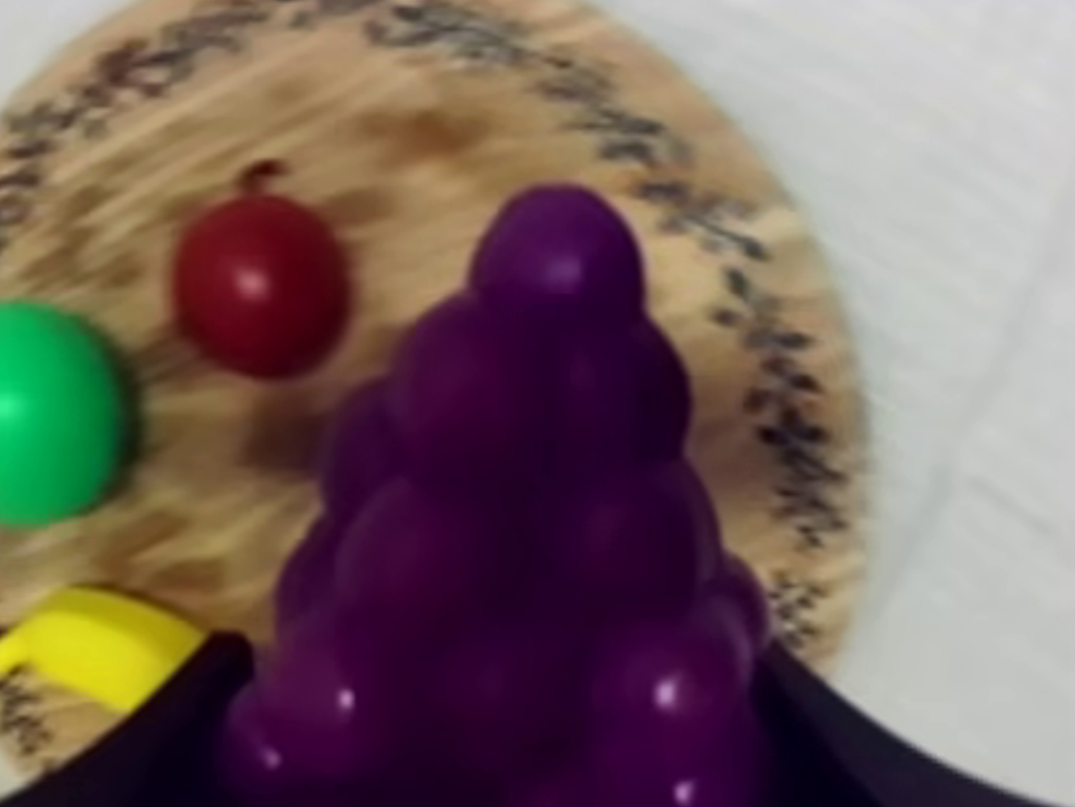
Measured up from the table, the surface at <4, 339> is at 5.3cm.
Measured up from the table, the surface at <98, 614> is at 2.7cm.
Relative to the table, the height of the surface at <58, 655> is 2.9cm.
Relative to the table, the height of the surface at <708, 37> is 0.0cm.
